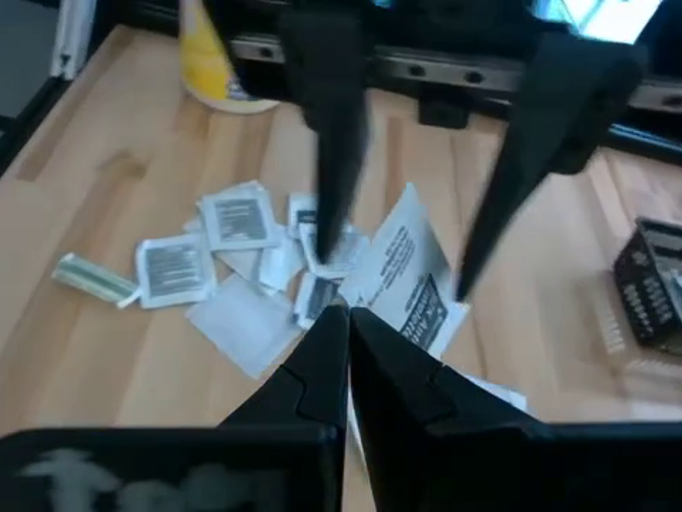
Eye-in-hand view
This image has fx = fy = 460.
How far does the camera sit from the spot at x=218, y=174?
38.4 cm

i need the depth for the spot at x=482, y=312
37.1 cm

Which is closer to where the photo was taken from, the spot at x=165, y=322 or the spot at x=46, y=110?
the spot at x=165, y=322

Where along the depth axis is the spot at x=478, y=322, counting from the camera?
36.4 cm

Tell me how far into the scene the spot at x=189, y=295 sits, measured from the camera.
31.1 cm

